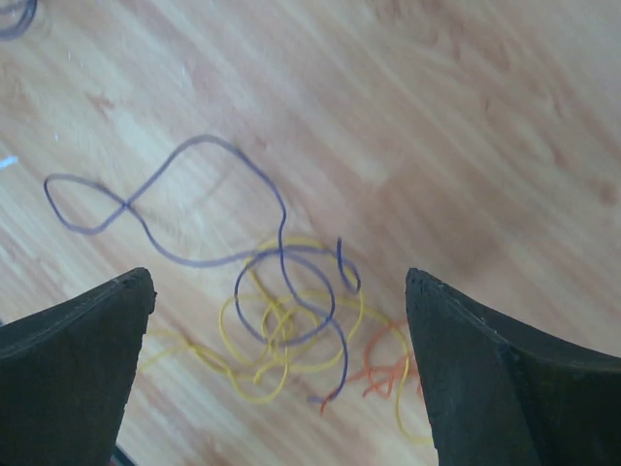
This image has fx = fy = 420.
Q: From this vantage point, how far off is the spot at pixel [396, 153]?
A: 229mm, roughly.
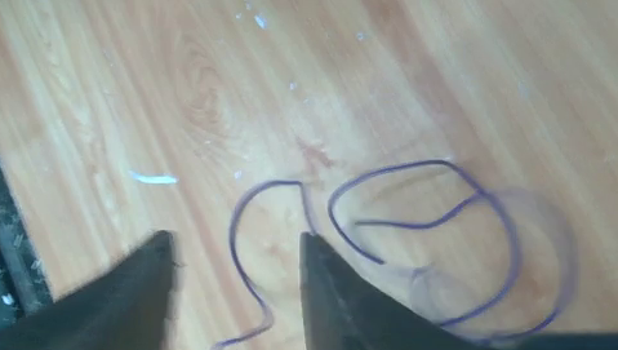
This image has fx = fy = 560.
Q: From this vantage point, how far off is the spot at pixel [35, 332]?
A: 78mm, roughly.
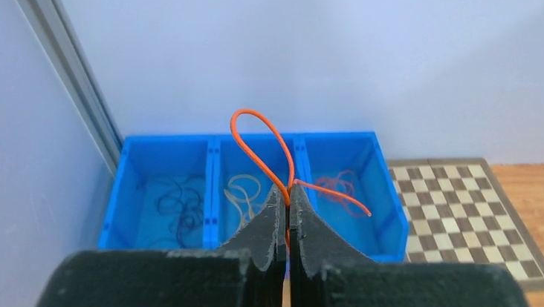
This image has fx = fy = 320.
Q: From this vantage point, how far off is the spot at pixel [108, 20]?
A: 421mm, roughly.
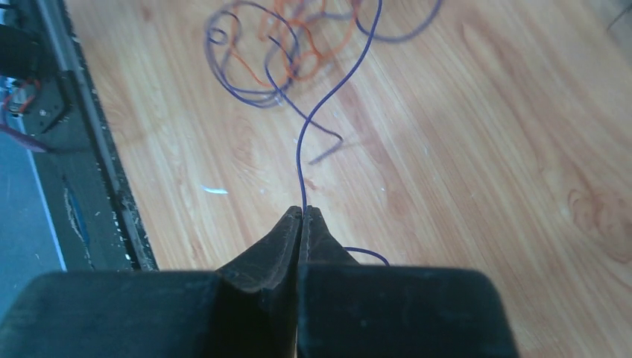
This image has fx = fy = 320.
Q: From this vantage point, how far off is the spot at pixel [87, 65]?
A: 391mm, roughly.
